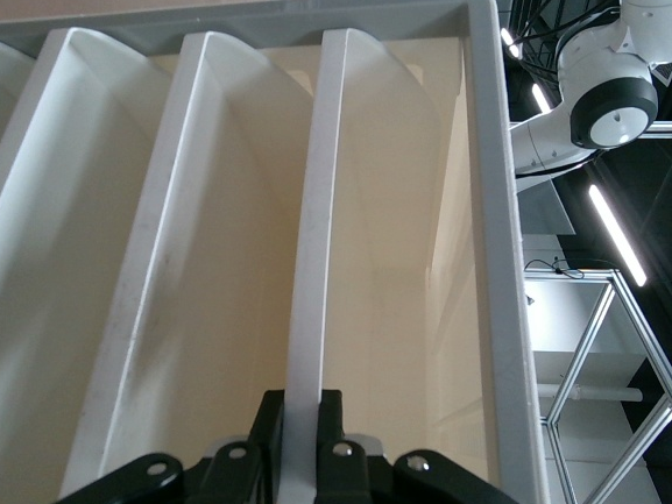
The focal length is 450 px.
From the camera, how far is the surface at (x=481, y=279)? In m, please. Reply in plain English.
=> Along the camera's viewing axis, the surface at (x=481, y=279) is 0.149 meters out.
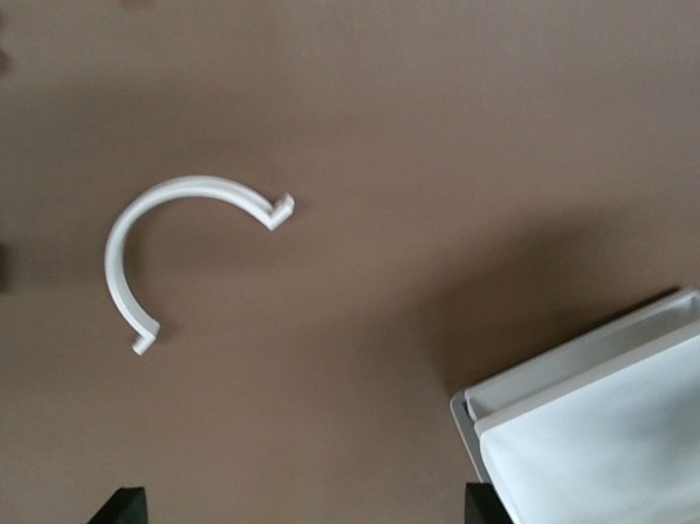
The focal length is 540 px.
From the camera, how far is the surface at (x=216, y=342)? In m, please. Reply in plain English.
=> Along the camera's viewing axis, the surface at (x=216, y=342) is 0.501 meters out.
